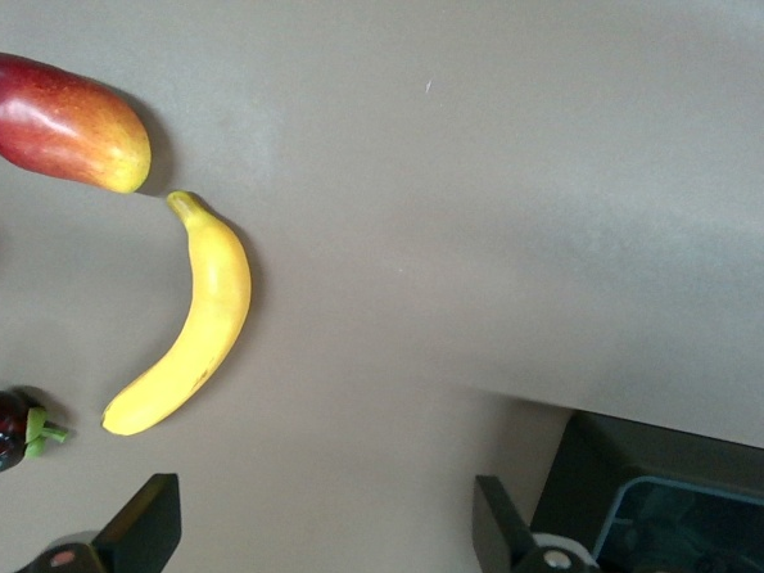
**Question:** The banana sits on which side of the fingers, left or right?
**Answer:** Left.

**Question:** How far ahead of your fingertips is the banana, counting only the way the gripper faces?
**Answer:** 0.181m.

